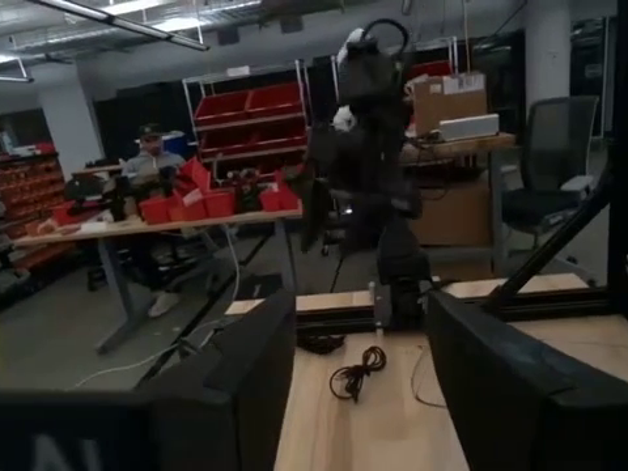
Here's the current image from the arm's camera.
> If I drew a straight line from the point at (221, 344) to the person seen at (152, 149), how long would it be?
3.8 m
> Measure the straight-line distance from the point at (382, 280) to the point at (208, 276).
3.0 m
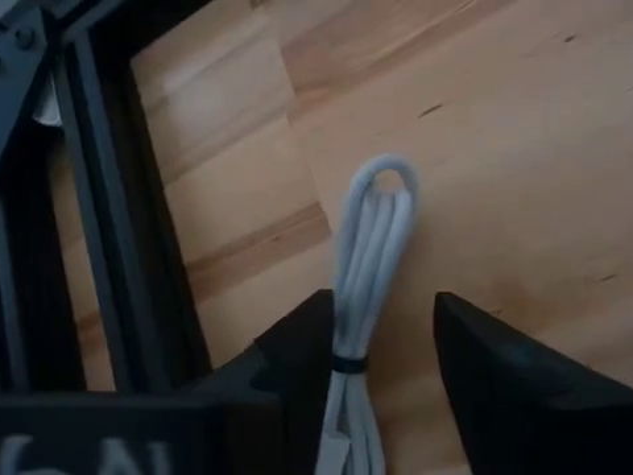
> If I drew a straight line from the black frame rail seen at (112, 251) to the point at (294, 34), how long would it be?
0.1 m
> Measure the straight-line distance from the point at (211, 82) to the point at (401, 166).
0.1 m
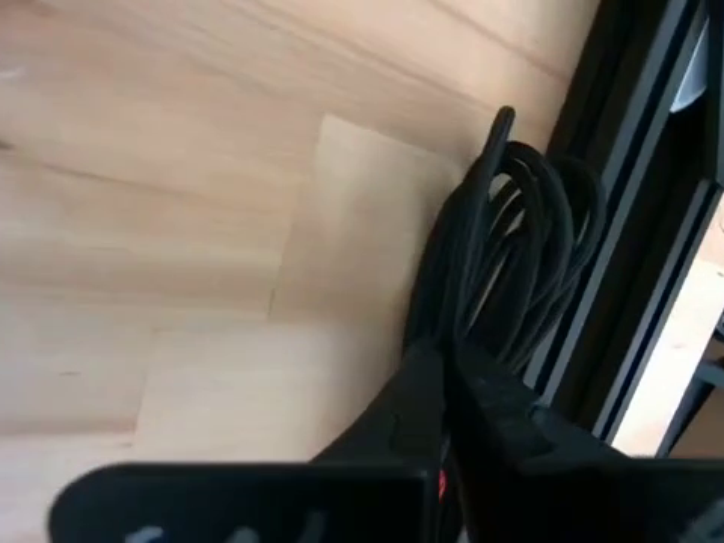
> Measure the straight-line distance from the black coil seen at (439, 340) to the black frame rail seen at (644, 227).
0.1 m
